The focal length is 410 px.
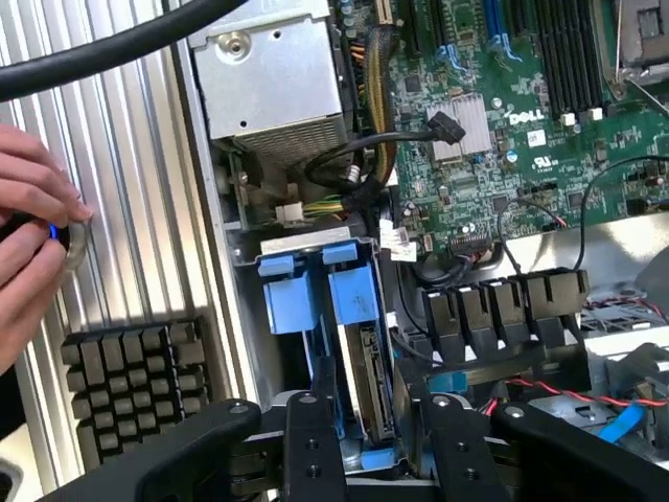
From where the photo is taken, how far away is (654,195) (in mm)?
321

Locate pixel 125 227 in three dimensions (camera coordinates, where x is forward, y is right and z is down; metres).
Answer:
(0.375, -0.191, -0.026)

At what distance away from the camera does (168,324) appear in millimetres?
352

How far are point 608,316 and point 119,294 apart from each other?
15.89 inches

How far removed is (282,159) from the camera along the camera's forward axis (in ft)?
0.871

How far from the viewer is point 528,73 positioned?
32.2 centimetres

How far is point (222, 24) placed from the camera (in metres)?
0.185

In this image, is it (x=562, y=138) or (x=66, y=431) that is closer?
(x=562, y=138)

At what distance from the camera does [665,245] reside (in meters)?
0.335

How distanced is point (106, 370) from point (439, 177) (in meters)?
0.325

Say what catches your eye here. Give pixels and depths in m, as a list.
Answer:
- disk [368, 366]: 0.210 m
- black keyboard [131, 391]: 0.349 m

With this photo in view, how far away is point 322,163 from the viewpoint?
265 mm

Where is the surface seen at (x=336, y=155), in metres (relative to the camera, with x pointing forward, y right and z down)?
(0.255, 0.001, -0.062)

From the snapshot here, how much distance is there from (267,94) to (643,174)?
296mm

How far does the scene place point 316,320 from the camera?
0.708 ft

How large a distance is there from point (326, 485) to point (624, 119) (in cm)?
36.8

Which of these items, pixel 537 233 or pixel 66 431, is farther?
pixel 66 431

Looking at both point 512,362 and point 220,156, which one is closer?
point 512,362
